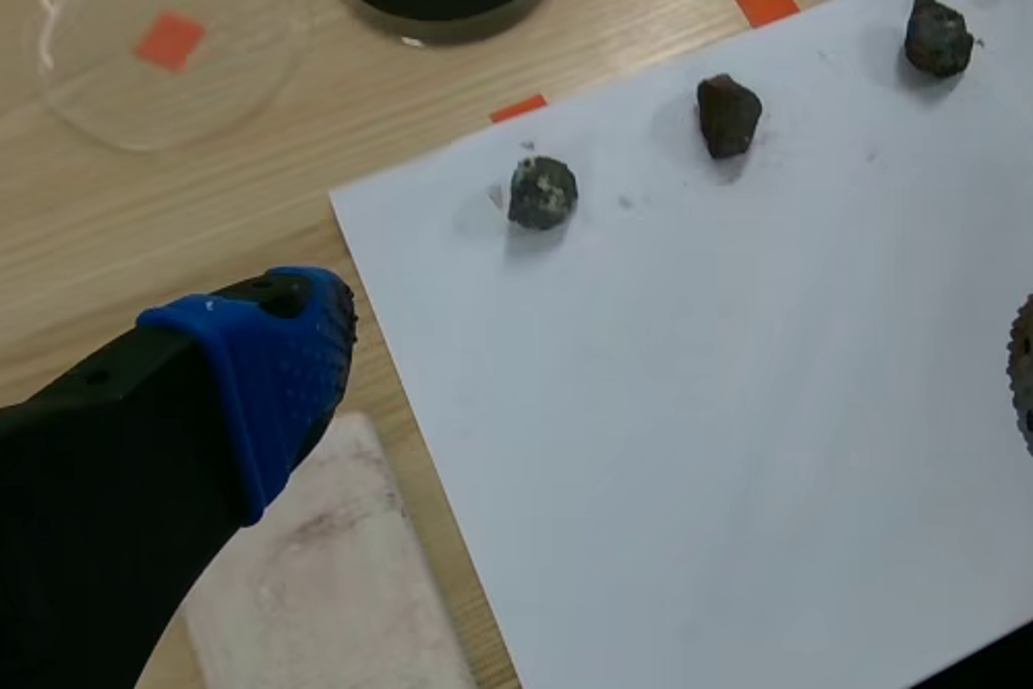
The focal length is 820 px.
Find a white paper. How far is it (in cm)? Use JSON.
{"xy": [791, 474], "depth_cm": 24.3}
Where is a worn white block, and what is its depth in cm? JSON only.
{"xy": [326, 619], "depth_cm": 21.3}
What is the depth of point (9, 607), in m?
0.062
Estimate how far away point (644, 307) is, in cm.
25.9
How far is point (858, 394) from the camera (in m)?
0.252
